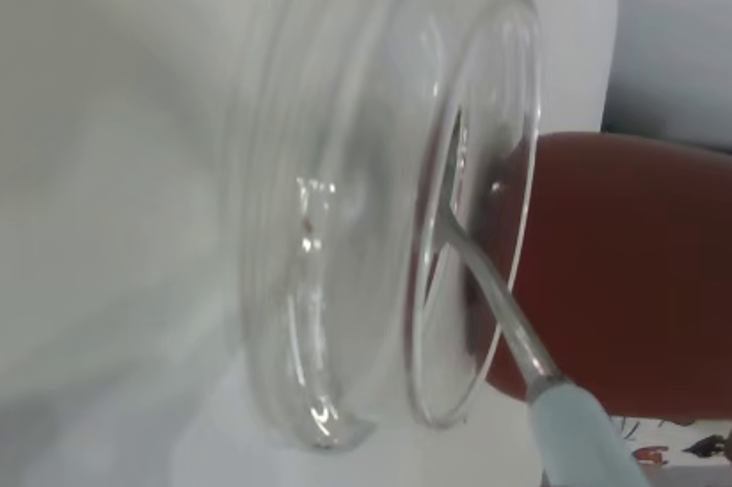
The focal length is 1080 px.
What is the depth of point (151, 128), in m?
0.140
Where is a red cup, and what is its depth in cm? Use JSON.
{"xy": [656, 272], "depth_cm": 31.7}
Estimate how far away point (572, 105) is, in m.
0.622
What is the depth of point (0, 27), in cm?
10.7
